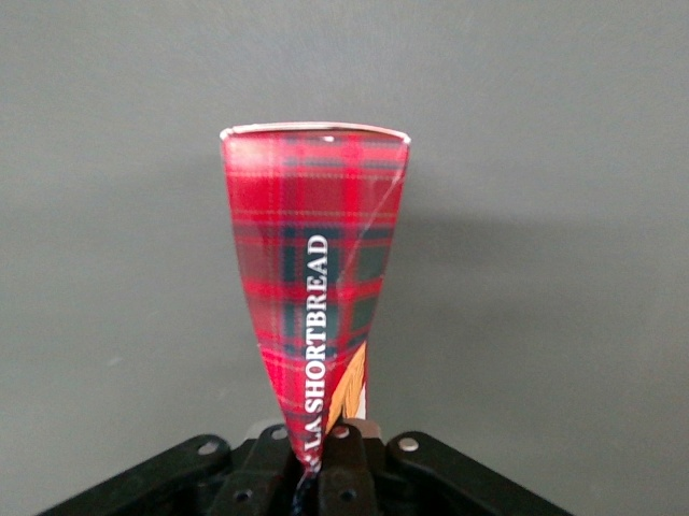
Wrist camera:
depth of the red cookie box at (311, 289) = 9.1cm
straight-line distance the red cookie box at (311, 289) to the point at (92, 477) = 37.0cm
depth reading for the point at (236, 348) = 30.0cm
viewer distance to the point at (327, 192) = 8.6cm
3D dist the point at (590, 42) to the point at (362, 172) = 22.0cm
